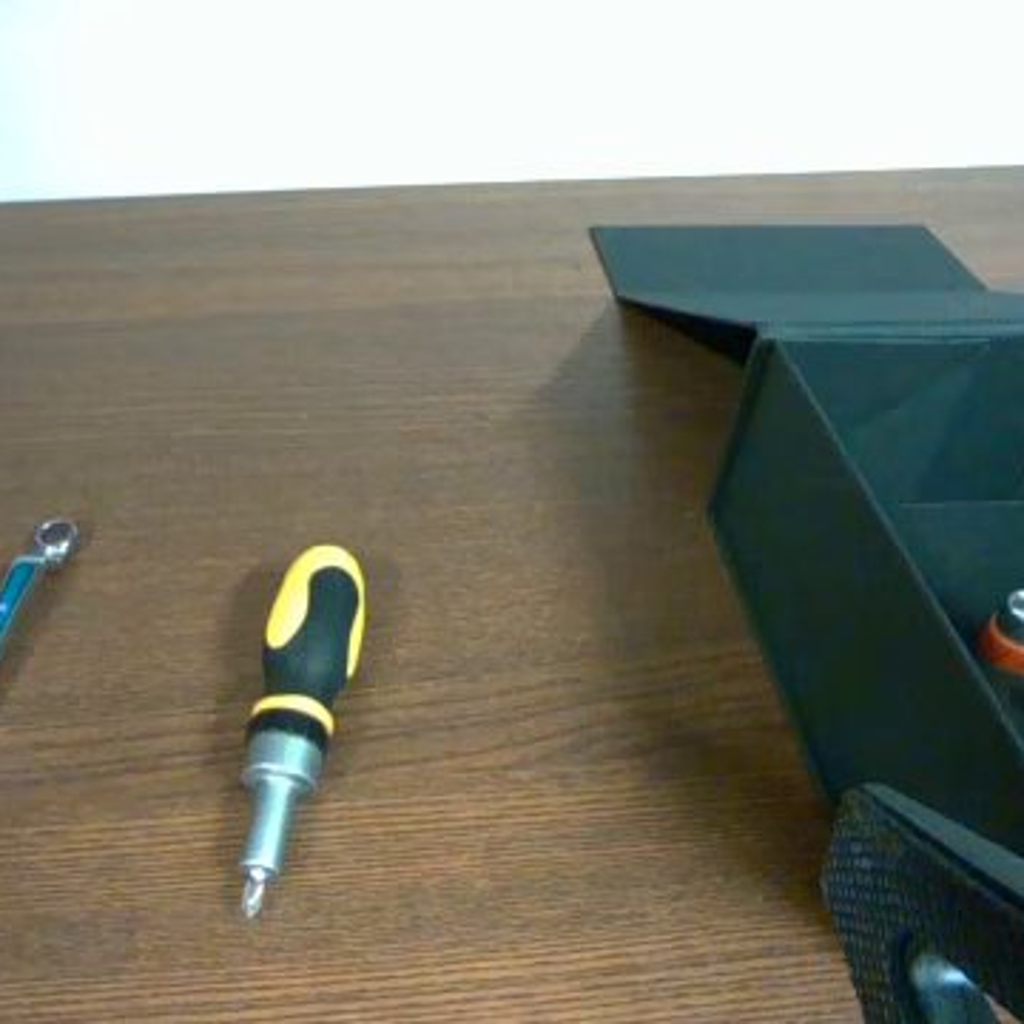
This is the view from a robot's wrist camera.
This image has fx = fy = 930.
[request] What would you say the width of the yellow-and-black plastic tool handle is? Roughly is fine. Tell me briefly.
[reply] I'd put it at 29 mm.
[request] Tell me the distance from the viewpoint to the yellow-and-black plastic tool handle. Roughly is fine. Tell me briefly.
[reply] Estimated at 286 mm.
